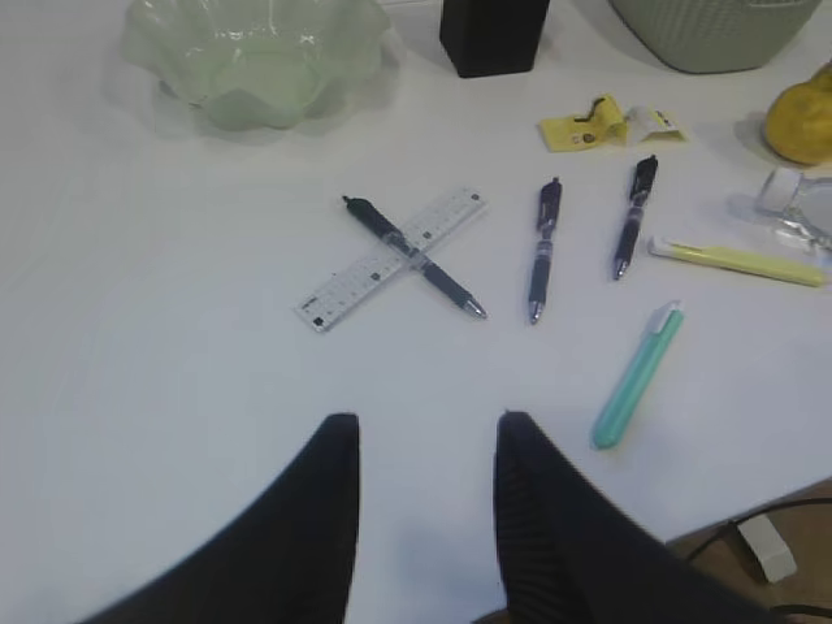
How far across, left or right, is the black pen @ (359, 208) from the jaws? 5 cm to the left
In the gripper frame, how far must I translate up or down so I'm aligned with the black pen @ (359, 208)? 4 cm down
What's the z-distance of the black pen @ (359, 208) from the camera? 47 cm
